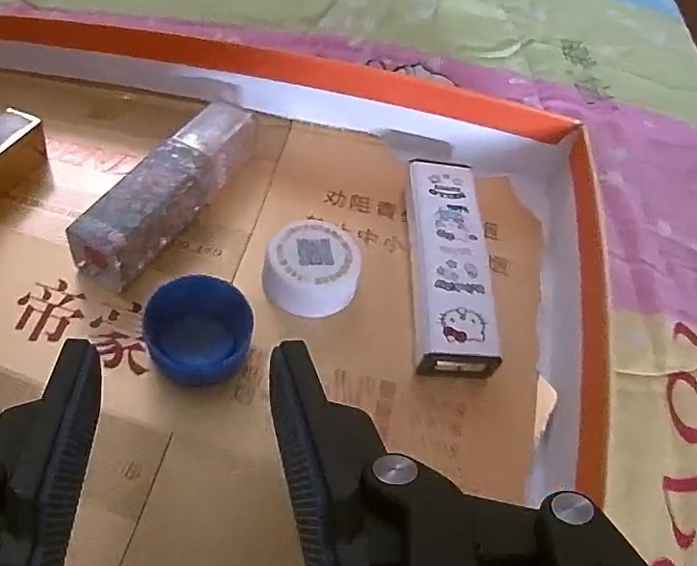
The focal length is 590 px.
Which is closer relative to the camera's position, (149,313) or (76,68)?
(149,313)

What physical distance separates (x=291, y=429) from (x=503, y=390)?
9.6 centimetres

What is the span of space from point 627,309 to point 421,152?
3.98 inches

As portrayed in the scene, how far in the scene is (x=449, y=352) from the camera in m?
0.169

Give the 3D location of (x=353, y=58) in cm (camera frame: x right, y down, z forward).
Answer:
(0.5, -10.4, 26.6)

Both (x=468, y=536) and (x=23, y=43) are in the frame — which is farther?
(x=23, y=43)

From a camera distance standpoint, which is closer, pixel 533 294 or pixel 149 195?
pixel 149 195

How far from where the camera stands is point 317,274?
175mm

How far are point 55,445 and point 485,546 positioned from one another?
66 mm

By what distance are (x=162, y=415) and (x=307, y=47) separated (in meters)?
0.187

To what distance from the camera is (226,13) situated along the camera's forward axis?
277 mm

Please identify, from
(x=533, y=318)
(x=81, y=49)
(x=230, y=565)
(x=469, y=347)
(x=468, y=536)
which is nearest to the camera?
(x=468, y=536)

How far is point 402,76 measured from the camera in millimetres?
209

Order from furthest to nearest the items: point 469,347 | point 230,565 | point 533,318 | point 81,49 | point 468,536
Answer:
point 81,49
point 533,318
point 469,347
point 230,565
point 468,536

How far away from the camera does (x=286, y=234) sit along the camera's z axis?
0.182 meters

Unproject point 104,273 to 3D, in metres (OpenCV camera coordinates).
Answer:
(-0.073, -0.002, 0.169)

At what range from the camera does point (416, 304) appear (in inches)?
7.25

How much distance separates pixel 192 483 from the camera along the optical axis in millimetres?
149

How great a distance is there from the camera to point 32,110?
0.217m

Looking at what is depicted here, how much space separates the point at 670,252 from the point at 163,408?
0.208 m

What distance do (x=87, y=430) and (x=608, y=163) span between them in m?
0.242

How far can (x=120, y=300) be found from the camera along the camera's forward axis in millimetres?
172

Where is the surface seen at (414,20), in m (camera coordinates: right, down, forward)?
(0.040, -0.135, 0.292)
